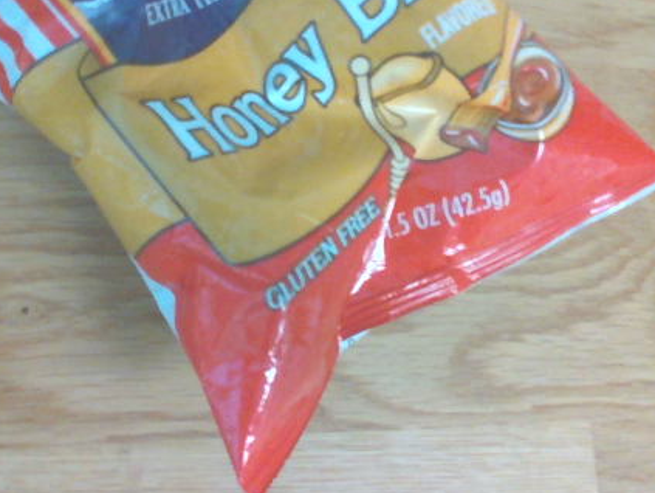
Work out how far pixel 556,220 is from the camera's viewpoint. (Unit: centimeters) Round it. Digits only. 22
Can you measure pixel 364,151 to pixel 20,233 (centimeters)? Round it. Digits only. 8
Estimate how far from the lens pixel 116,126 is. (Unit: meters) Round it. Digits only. 0.18
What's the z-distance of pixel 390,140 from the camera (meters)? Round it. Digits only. 0.20
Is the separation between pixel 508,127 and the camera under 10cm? No.
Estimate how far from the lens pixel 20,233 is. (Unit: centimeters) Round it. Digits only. 22
